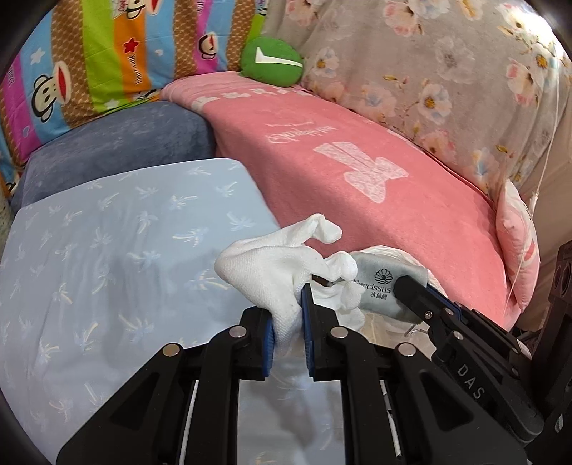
- What depth does the camera see the blue-grey cushion seen at 125,143 at?
A) 85.3cm B) 47.4cm
- B)
- How far back from the lens is the pale blue palm-print cloth seen at 107,250?
A) 8.1cm B) 45.7cm C) 14.4cm D) 25.7cm
- D)
- The spot at 323,319 is how far from the camera?
A) 5.1cm B) 8.6cm
- B)
